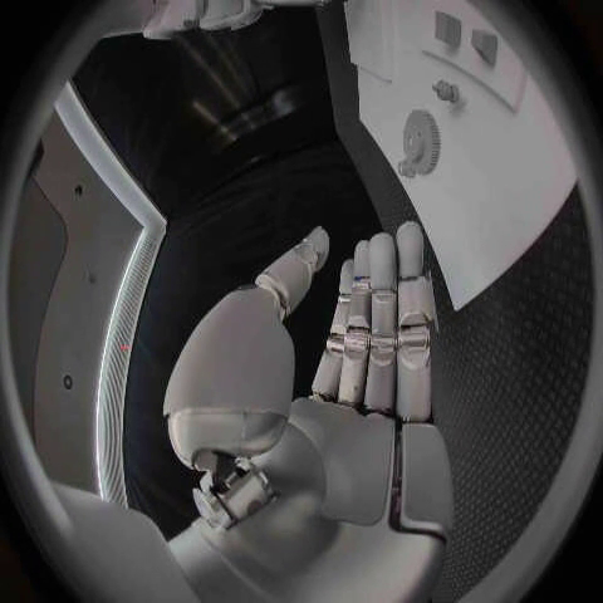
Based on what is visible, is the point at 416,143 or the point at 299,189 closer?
the point at 416,143

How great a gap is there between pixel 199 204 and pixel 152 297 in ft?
2.62

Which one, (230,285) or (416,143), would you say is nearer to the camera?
(416,143)

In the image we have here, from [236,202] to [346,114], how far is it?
1.02m

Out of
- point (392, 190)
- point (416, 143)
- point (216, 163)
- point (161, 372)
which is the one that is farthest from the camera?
point (216, 163)

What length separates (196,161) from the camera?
1045 millimetres

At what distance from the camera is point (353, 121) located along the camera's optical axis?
332 mm

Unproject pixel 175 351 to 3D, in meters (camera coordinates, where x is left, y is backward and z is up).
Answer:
(0.834, -0.881, -0.260)

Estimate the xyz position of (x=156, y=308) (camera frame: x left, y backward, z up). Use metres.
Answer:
(1.190, -1.045, -0.048)

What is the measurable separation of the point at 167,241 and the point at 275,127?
1.27m

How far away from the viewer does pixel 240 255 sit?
97.1 cm

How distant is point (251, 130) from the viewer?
3.116 ft

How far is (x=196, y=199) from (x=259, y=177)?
71.5cm

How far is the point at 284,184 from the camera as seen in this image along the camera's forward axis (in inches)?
42.34

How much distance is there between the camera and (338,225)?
2.899ft

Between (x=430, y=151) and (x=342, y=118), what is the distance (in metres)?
0.45

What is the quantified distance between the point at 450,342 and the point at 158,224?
6.303 feet

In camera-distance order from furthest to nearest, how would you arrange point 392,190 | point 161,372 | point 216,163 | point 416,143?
point 216,163
point 161,372
point 392,190
point 416,143

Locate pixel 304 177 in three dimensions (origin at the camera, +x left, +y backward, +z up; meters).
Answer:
(-0.002, -1.048, 0.683)

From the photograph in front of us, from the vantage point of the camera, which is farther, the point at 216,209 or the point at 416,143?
the point at 216,209

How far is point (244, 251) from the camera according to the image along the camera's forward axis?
3.197ft

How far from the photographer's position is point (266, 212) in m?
1.03

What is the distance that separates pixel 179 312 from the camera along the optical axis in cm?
96.6
